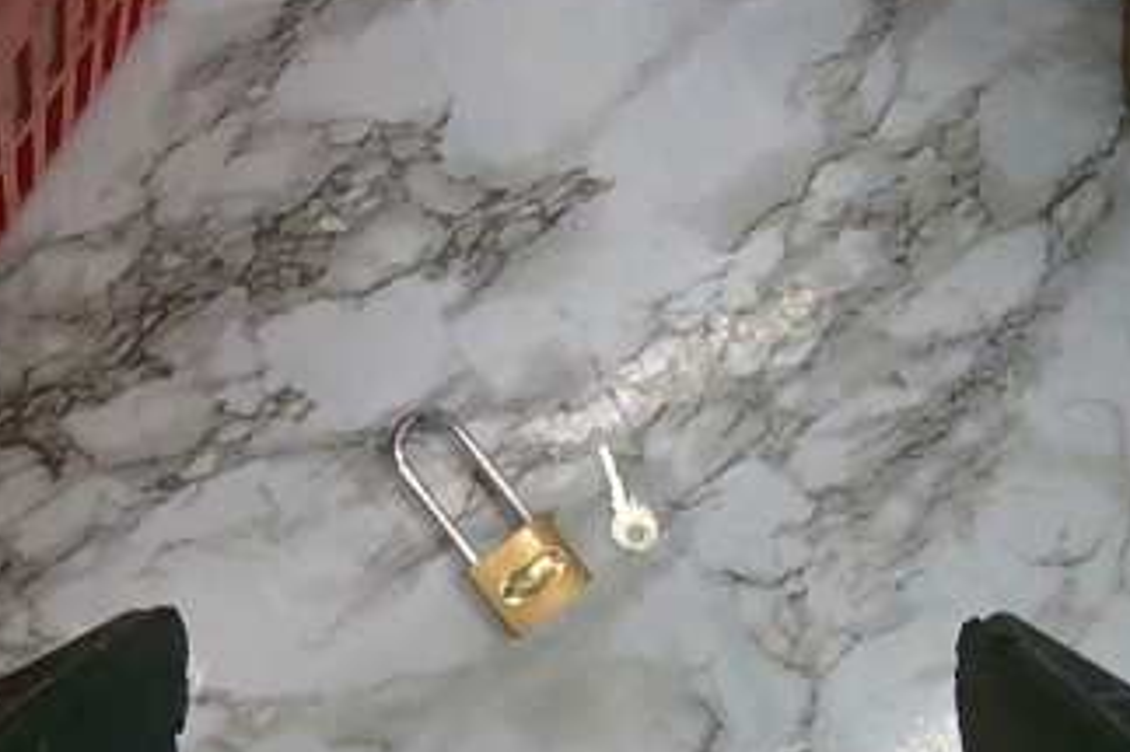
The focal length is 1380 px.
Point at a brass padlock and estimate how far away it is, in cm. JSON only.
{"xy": [533, 575], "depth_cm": 41.1}
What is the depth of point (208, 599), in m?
0.394
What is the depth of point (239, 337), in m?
0.409
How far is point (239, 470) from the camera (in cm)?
40.2
